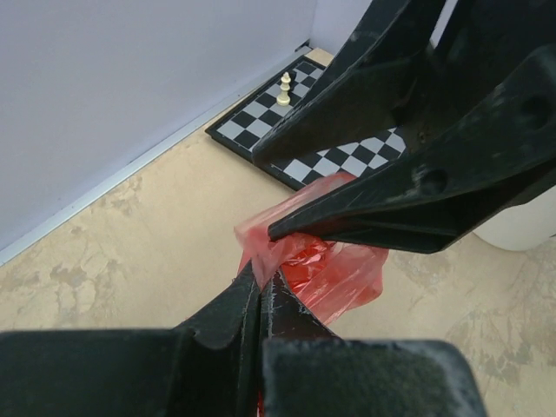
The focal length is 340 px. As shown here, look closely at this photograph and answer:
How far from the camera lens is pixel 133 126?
21.54 inches

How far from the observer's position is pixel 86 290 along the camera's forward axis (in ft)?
1.46

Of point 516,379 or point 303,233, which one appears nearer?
point 303,233

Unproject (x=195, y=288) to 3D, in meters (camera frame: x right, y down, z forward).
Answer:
(-0.120, 0.106, 0.463)

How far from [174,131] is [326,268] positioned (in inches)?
21.31

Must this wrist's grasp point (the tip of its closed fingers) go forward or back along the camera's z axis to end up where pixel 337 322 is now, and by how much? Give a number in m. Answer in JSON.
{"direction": "forward", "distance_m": 0.310}

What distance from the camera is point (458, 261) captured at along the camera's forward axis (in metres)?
0.53

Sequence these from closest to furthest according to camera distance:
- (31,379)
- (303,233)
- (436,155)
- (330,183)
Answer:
1. (31,379)
2. (436,155)
3. (303,233)
4. (330,183)

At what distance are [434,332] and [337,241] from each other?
0.40 meters

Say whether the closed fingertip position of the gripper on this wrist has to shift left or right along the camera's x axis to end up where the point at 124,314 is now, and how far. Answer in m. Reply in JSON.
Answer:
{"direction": "left", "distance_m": 0.197}

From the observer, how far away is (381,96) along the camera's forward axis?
0.498 ft

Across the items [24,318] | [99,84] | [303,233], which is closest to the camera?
[303,233]

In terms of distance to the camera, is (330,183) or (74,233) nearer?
(330,183)

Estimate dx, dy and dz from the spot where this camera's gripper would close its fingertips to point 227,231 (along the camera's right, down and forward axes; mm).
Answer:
(-78, 6, 368)

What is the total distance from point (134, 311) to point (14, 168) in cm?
24.0

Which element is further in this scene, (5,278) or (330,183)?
(5,278)

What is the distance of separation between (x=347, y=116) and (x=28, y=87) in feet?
1.36

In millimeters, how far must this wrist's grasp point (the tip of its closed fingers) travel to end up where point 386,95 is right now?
94

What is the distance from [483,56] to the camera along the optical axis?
0.11 metres

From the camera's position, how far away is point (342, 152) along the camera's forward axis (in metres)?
0.60

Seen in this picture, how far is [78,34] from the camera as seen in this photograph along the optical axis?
402 millimetres

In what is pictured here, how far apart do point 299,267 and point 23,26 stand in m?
0.41

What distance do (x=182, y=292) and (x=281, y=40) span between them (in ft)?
1.91

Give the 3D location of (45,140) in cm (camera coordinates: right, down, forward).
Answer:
(-31.4, -9.4, 44.2)

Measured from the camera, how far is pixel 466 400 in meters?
0.03

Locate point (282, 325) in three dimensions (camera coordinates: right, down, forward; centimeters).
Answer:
(0.0, 2.7, 8.0)

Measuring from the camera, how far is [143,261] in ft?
1.56
